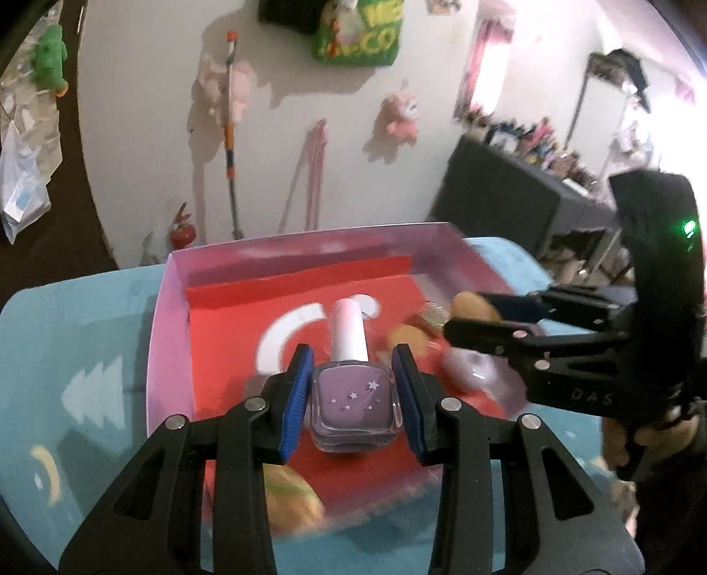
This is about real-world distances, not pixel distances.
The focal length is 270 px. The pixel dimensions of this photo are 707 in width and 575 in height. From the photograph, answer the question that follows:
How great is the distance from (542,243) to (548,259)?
4.069 feet

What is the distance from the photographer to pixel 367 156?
118.8 centimetres

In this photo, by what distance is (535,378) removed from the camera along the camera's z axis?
9.6 centimetres

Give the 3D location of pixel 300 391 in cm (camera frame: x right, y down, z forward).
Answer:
(-1.8, 4.0, 9.3)

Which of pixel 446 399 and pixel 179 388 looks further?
pixel 179 388

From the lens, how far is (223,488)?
0.04 m

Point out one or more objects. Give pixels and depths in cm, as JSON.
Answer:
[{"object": "red floor", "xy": [221, 335], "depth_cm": 23.3}, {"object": "purple nail polish bottle", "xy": [355, 404], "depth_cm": 10.5}]

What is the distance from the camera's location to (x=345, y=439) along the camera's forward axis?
99 millimetres

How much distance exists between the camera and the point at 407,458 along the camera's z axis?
0.18 meters

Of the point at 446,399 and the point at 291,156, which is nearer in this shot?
the point at 446,399

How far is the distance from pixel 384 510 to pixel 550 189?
1186mm

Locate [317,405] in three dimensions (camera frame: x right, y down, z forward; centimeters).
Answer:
(-1.4, 5.0, 10.3)

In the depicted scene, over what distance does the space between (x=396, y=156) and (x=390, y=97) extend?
1.024ft

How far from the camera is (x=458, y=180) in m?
1.33

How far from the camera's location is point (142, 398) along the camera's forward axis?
170 millimetres

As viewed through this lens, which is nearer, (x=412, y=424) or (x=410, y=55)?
(x=412, y=424)

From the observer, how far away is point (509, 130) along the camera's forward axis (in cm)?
119.1

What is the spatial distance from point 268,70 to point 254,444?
1.14 meters
